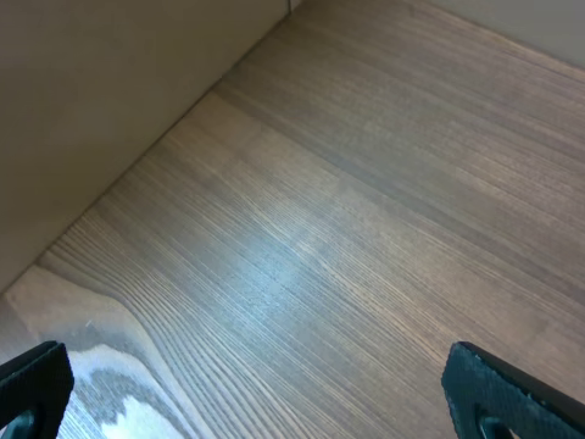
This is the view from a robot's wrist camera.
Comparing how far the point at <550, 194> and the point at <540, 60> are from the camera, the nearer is the point at <550, 194>.
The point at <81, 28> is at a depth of 14.1 inches.
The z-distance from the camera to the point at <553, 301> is 15.5 inches.
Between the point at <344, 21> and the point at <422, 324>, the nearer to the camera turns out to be the point at <422, 324>.
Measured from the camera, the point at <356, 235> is 17.3 inches away.
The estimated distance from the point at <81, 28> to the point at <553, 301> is 20.5 inches.
